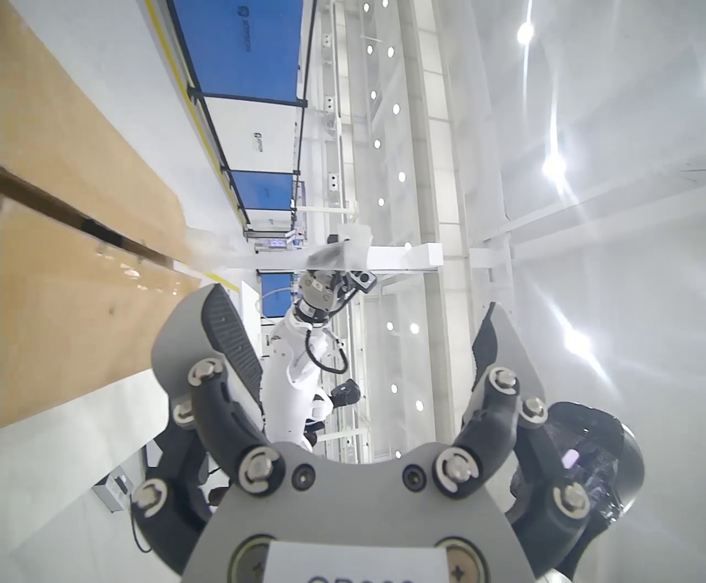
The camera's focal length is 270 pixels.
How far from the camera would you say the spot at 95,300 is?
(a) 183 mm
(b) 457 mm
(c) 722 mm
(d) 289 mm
a
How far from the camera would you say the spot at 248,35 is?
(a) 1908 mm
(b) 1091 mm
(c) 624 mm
a
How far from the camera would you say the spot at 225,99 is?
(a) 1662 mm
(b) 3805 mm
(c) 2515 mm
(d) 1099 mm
c
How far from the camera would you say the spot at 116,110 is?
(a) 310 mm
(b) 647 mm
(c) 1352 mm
c
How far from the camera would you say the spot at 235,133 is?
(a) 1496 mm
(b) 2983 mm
b
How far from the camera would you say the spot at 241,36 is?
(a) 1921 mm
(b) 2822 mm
a
